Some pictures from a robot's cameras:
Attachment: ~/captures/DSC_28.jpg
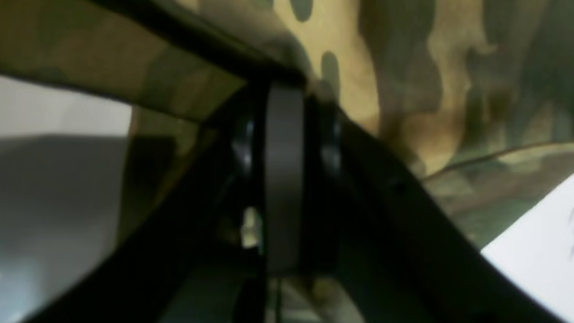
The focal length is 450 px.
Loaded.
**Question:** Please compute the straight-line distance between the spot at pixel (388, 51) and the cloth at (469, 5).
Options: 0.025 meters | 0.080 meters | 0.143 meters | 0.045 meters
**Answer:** 0.025 meters

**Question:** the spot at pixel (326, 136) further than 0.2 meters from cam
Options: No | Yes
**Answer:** No

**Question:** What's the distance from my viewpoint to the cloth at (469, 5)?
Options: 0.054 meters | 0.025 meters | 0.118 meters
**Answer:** 0.118 meters

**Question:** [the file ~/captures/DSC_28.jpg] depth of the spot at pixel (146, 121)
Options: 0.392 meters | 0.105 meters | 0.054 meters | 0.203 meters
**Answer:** 0.105 meters

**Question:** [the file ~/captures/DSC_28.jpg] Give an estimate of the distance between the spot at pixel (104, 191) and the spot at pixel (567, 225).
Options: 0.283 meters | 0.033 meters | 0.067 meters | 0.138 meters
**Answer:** 0.138 meters

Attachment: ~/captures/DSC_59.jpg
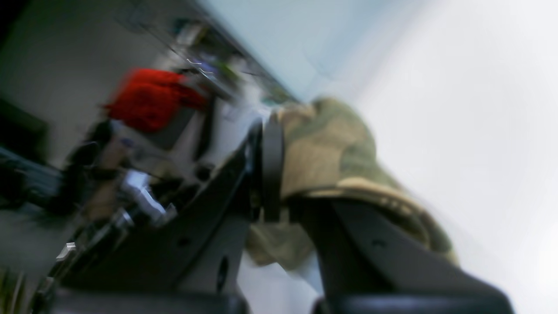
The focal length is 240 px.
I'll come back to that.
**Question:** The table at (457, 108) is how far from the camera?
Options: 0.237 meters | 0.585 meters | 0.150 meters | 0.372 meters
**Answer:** 0.372 meters

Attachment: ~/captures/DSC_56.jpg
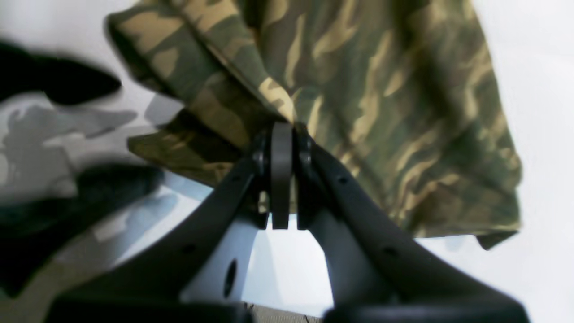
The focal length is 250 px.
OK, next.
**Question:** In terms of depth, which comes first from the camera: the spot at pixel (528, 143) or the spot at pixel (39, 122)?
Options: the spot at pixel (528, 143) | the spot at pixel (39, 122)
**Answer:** the spot at pixel (39, 122)

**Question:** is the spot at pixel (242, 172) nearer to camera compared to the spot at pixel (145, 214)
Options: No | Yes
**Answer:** Yes

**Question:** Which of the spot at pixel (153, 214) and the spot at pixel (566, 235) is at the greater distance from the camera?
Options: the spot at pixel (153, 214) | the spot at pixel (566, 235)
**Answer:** the spot at pixel (566, 235)

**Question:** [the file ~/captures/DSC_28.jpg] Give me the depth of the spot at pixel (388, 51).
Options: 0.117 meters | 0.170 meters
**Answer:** 0.117 meters

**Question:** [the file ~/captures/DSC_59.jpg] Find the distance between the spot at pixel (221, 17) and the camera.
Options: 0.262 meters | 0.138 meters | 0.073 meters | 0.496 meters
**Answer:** 0.496 meters

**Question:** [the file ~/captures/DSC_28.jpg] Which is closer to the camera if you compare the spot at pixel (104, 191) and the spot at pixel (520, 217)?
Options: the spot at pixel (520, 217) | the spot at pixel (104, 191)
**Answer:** the spot at pixel (104, 191)

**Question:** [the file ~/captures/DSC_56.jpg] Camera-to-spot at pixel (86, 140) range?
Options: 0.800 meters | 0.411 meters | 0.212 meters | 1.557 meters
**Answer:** 0.212 meters

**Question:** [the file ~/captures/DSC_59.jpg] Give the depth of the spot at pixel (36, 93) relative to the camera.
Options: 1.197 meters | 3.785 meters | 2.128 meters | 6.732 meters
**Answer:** 2.128 meters

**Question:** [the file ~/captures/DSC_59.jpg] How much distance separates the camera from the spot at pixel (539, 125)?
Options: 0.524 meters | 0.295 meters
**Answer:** 0.295 meters

